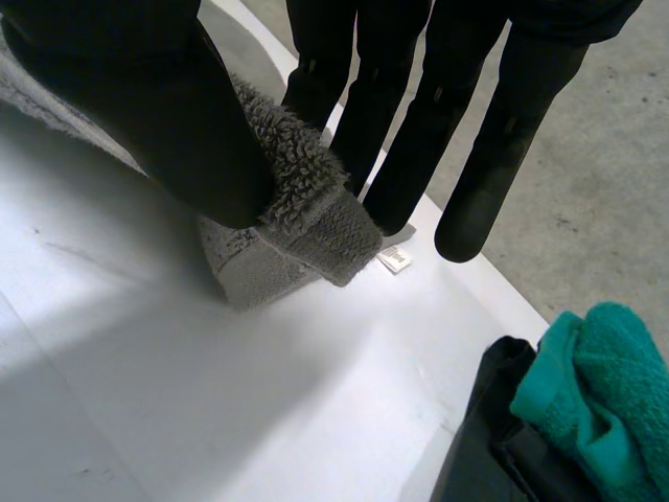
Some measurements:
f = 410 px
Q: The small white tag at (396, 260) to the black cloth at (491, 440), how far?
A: Approximately 162 mm.
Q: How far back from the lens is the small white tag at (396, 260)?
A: Approximately 363 mm.
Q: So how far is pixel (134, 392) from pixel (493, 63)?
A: Approximately 568 mm.
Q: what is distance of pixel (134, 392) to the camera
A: Approximately 144 mm.
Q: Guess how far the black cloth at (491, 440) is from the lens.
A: Approximately 245 mm.
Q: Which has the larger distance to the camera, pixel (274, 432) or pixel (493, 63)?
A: Pixel (493, 63).
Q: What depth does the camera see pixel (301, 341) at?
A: Approximately 217 mm.
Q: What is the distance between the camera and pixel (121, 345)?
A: Approximately 153 mm.
